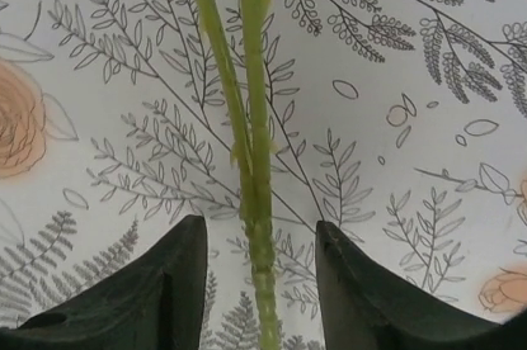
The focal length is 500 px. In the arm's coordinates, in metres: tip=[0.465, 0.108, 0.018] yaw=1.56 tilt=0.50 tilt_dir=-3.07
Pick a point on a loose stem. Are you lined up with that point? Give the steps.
Loose stem: at (258, 178)
Spot straight below the gripper: (261, 215)
Error right in the picture ≈ 0.000 m
Error up in the picture ≈ 0.013 m
Picture right, in the arm's axes = (cos(yaw), sin(yaw)) = (cos(1.56), sin(1.56)) = (0.011, 1.000)
Picture up, in the arm's axes = (-sin(yaw), cos(yaw)) = (-1.000, 0.011)
Move = error right × picture right + error up × picture up = 0.000 × (0.011, 1.000) + 0.013 × (-1.000, 0.011) = (-0.013, 0.000) m
Target = tip + move = (0.465, 0.108) + (-0.013, 0.000) = (0.452, 0.108) m
Length of the move = √((-0.013)² + 0.000²) = 0.013 m
Lined up (within 0.02 m)? 0.013 < 0.02, so yes
